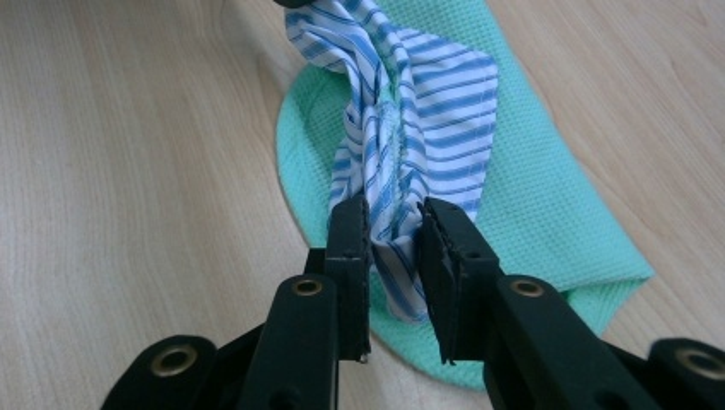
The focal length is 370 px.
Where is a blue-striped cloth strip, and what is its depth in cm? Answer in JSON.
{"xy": [447, 84], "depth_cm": 16.3}
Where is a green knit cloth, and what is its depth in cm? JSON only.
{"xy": [558, 238], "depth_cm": 15.2}
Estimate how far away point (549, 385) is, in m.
0.050
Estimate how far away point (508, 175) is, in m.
0.159
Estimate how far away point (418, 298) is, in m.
0.108
